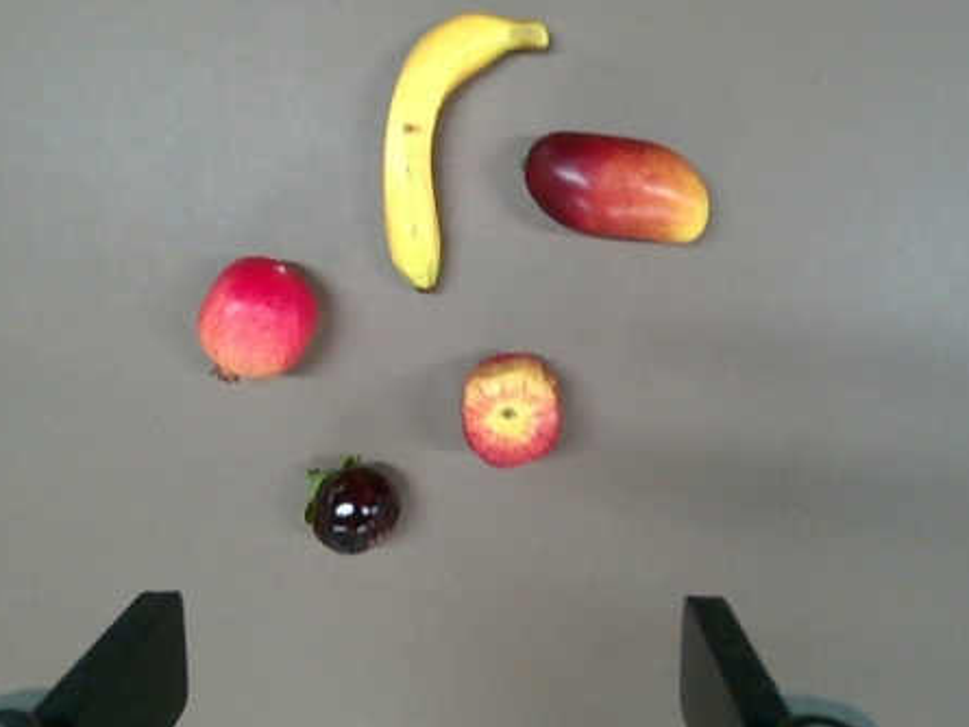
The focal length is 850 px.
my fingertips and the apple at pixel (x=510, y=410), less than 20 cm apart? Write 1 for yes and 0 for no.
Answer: 0
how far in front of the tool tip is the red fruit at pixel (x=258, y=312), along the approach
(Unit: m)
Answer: 0.37 m.
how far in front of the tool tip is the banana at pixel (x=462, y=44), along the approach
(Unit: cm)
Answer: 40 cm.
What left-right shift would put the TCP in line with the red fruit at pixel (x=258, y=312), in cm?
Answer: 13 cm left.
